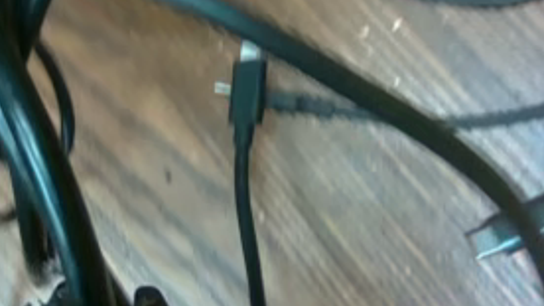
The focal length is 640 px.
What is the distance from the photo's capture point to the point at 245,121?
232mm

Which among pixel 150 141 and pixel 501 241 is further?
pixel 150 141

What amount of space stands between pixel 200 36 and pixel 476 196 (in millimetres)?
107

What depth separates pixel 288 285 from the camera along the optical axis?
22.9 cm

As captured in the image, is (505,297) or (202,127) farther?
(202,127)

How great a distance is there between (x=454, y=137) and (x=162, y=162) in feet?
0.326

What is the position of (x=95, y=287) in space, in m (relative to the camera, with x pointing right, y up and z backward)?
(-0.022, -0.017, -0.080)

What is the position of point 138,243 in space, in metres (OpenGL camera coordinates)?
(-0.050, -0.034, -0.239)

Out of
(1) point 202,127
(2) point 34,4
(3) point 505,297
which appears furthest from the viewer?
(1) point 202,127

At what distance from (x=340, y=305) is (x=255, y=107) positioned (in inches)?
2.78

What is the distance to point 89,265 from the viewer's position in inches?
3.16

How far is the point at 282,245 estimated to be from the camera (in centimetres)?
23.0

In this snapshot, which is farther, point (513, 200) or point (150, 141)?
point (150, 141)

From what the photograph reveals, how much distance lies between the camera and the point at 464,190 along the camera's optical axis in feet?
0.726

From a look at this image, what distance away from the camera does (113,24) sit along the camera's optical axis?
250 millimetres

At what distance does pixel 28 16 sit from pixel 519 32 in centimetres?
17.1

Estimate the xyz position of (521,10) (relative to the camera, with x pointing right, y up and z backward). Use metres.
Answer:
(0.078, 0.046, -0.223)

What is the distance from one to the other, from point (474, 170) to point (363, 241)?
41 mm

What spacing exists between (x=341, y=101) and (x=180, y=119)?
59mm

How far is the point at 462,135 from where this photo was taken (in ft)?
0.729

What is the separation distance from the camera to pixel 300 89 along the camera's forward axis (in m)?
0.233

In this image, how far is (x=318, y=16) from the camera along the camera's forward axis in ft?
0.770

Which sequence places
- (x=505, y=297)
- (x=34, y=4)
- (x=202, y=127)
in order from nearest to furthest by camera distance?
(x=34, y=4) < (x=505, y=297) < (x=202, y=127)
